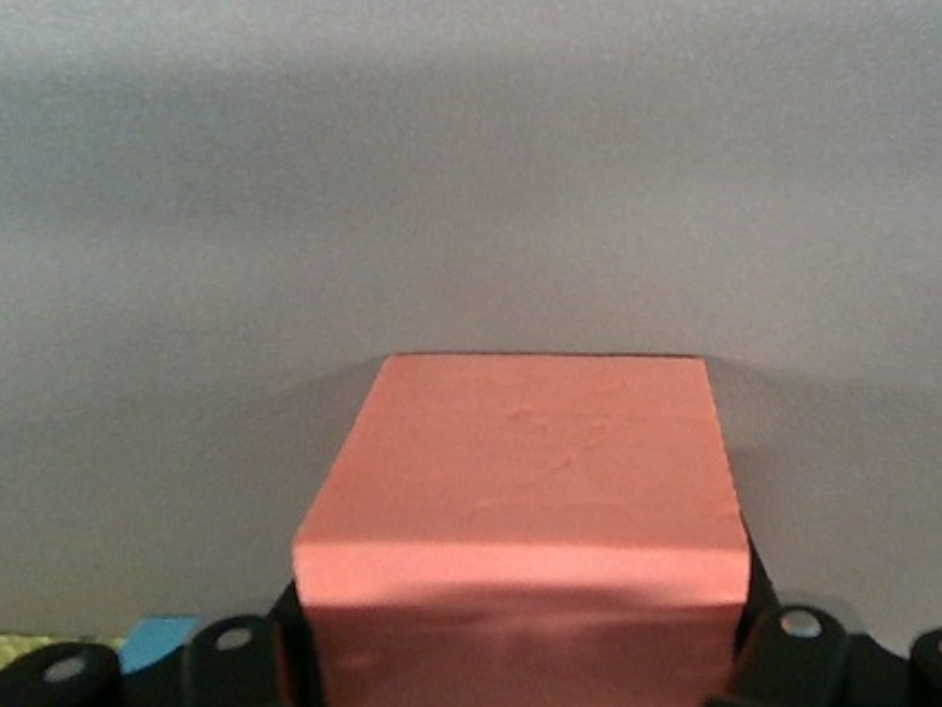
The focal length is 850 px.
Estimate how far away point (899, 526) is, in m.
0.181
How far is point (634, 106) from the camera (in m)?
0.157
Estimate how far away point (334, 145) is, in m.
0.159
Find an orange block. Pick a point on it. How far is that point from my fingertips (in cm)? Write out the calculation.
Where the fingertips would meet: at (540, 537), depth ≈ 16.4 cm
Orange block: at (520, 543), depth ≈ 11.1 cm
Forward = object depth - fingertip depth = 11.1 - 16.4 = -5.3 cm
Right of the fingertips ≈ 0.1 cm
Down from the fingertips ≈ -1.8 cm
Distance = √(forward² + right² + down²) = √((-5.3)² + 0.1² + (-1.8)²) = 5.6 cm
